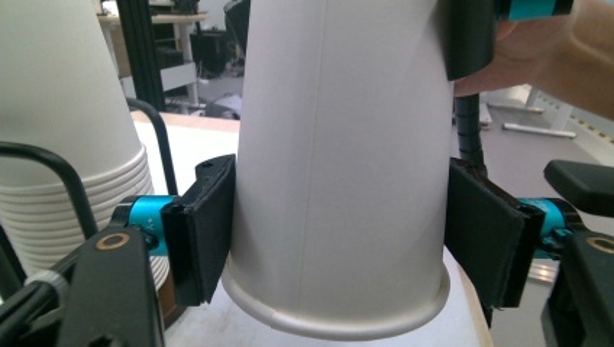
farther object (the point at [566, 178] | the point at [526, 172]) = point at [526, 172]
the point at [569, 138] depth value (centimeters) = 275.9
the point at [158, 161] to the point at [122, 127] depth separation (centimeters) = 25.8
the point at [597, 146] depth value (centimeters) = 252.4
estimated depth of the point at [467, 217] (centimeters) = 8.5
range the point at [566, 178] to the point at [526, 172] (centimeters) = 214.3
